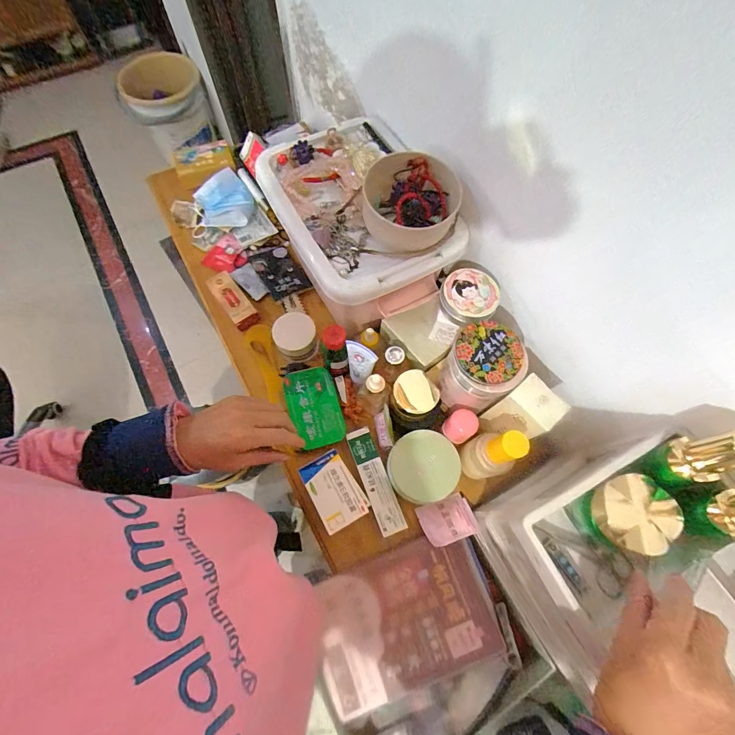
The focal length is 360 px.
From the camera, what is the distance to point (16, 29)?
4.736ft

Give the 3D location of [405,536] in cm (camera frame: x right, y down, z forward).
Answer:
(4.8, 21.3, 46.1)

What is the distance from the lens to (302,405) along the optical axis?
49.1 centimetres

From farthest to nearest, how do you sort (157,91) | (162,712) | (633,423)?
(157,91)
(633,423)
(162,712)

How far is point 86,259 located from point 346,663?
197.0 centimetres

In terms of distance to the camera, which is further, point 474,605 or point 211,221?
point 211,221

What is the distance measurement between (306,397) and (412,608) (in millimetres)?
291

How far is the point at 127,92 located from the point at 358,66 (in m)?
1.504

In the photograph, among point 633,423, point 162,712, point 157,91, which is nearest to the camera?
point 162,712

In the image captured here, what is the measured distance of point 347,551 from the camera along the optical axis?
446mm

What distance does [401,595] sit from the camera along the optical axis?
44.1cm

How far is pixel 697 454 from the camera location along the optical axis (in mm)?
289

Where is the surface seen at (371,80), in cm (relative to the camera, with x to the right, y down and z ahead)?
(0.7, -44.5, 56.5)

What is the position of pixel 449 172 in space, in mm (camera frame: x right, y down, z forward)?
(94, -223, 418)

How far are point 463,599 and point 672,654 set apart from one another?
0.263 metres

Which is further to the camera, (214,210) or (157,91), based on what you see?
(157,91)

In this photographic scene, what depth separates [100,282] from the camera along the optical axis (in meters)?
1.634

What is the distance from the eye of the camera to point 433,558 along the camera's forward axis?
45.5cm

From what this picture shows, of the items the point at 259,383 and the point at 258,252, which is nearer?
the point at 259,383

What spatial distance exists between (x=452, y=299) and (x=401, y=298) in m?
0.088

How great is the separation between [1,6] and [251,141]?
1.619 metres

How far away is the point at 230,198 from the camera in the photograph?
63.6 cm

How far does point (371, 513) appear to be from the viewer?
0.458m
